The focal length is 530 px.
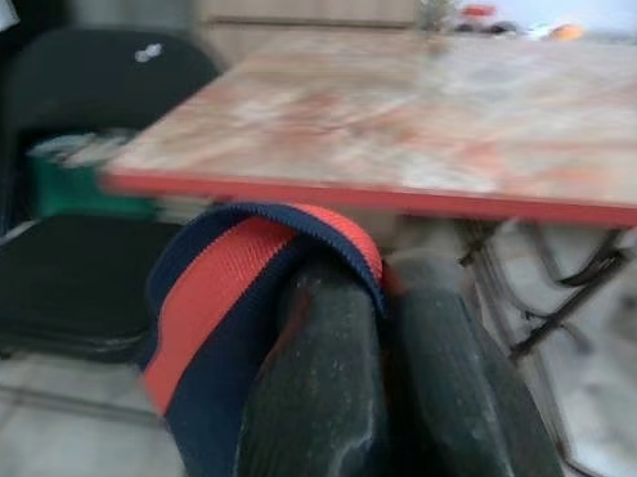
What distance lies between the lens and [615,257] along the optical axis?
736 mm

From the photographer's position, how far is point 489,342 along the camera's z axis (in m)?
0.068

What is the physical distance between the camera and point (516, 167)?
42.7 centimetres

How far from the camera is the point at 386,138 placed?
0.483 metres

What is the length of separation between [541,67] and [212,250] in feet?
2.803

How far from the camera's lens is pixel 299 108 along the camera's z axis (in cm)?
56.5

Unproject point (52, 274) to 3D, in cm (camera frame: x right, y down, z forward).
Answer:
(-42.8, 5.8, 85.1)

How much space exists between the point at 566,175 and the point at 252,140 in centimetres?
27.1

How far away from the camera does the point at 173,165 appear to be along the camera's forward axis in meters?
0.437

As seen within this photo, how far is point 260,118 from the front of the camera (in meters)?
0.533

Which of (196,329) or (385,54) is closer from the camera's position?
(196,329)

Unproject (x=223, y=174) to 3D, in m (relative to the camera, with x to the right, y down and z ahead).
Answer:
(-0.076, -0.052, 0.424)

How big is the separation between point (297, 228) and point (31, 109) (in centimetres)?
97.9

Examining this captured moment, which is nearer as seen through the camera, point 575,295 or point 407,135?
point 407,135

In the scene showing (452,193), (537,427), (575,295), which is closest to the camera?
(537,427)

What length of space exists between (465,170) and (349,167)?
0.094 metres

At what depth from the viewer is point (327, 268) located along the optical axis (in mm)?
82

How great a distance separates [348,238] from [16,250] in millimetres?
957

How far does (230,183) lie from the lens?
1.393ft

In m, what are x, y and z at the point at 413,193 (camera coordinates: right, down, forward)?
(0.074, -0.034, 0.400)

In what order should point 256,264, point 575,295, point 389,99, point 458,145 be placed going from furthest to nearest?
point 575,295, point 389,99, point 458,145, point 256,264

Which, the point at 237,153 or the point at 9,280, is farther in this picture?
the point at 9,280
